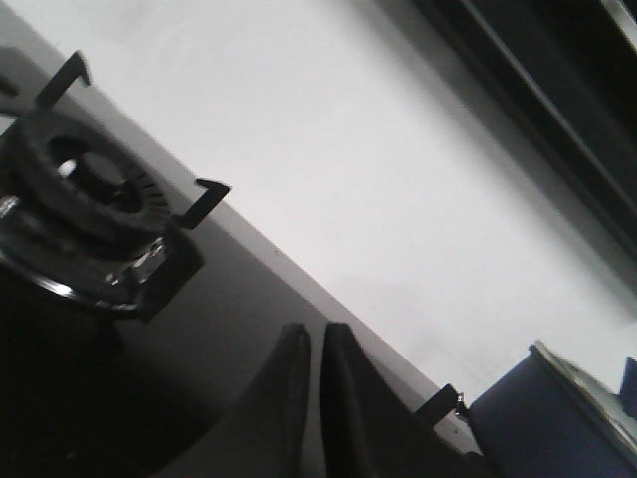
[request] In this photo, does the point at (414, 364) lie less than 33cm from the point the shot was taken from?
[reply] No.
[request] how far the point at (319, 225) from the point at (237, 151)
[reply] 13.4cm.
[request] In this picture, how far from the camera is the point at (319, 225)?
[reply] 60.6cm.
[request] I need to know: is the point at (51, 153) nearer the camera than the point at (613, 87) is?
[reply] Yes.
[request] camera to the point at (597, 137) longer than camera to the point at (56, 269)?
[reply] Yes.
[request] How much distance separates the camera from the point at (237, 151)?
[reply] 56.8cm.
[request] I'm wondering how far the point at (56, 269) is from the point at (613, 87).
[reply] 57.0cm.
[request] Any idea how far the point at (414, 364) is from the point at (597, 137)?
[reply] 36.6cm.
